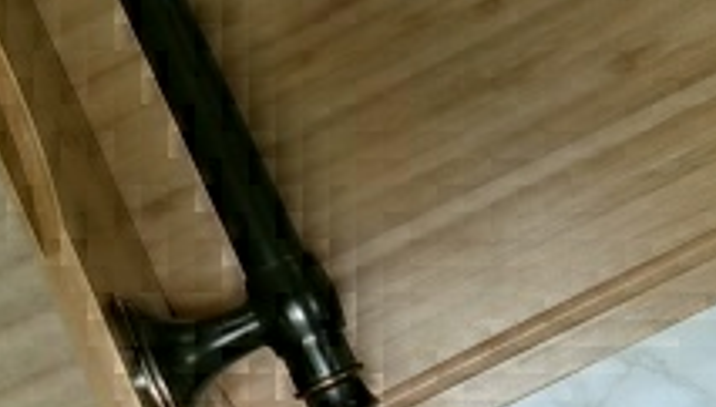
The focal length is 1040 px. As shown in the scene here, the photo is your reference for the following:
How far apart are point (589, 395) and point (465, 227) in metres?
0.08

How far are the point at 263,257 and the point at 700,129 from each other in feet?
0.59

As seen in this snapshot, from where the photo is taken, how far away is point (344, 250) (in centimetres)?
40.3

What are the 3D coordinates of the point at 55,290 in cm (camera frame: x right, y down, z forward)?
(-9.1, 2.6, 31.2)

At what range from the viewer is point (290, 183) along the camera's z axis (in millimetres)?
405

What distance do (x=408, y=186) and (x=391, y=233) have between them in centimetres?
1.9

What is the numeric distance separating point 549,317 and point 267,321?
119mm

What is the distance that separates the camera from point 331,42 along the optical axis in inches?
16.08

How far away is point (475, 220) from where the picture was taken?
1.316ft

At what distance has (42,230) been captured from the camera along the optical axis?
0.31m

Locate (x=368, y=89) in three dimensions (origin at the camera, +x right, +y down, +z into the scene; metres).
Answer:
(0.004, -0.045, 0.406)

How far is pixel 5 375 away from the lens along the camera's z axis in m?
0.40

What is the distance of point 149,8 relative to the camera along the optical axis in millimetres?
349

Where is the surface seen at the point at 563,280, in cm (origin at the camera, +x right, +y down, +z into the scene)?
(7.8, 2.9, 39.9)

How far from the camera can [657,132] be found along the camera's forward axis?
401mm

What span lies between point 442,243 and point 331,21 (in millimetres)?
98

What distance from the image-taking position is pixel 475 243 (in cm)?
40.1

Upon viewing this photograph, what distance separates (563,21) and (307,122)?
0.353ft
